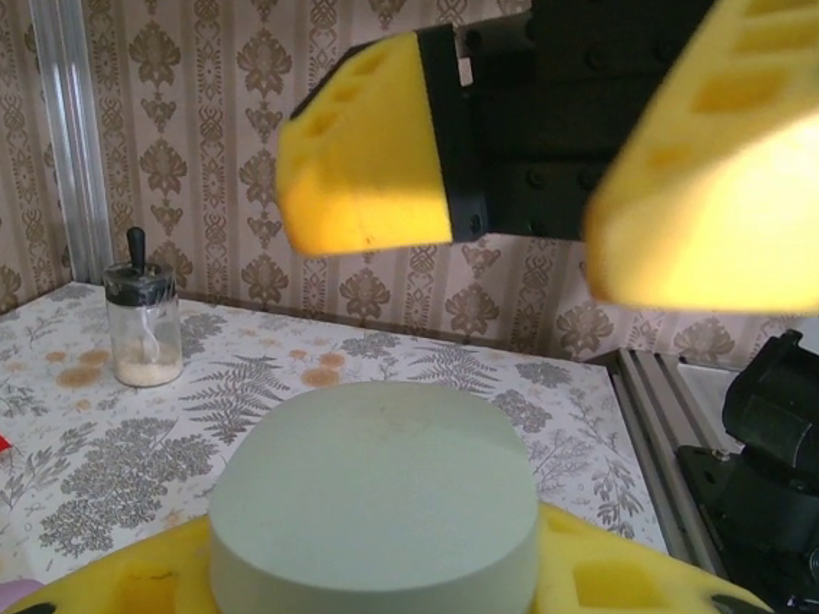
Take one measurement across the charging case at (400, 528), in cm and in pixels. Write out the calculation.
True size ≈ 3.7 cm
Endpoints: (211, 528), (536, 528)
Size in pixels = 536 − 211 = 325 px
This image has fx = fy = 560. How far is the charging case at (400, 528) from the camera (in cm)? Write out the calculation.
Depth = focal length × true size / size in pixels = 560 × 3.7 / 325 = 6.4 cm
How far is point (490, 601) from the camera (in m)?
0.060
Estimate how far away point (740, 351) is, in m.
0.670
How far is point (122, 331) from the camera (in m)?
0.523
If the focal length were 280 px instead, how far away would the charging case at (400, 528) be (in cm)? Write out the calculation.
Depth = focal length × true size / size in pixels = 280 × 3.7 / 325 = 3.2 cm
